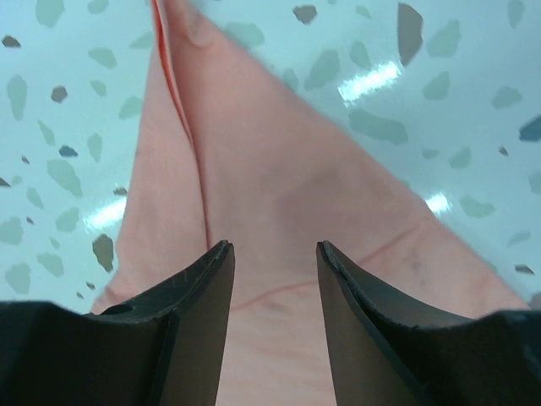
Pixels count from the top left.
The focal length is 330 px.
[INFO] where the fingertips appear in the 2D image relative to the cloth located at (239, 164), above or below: below
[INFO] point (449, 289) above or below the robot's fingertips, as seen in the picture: below
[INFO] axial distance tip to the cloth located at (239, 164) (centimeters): 5.4
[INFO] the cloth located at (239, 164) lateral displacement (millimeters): left by 19
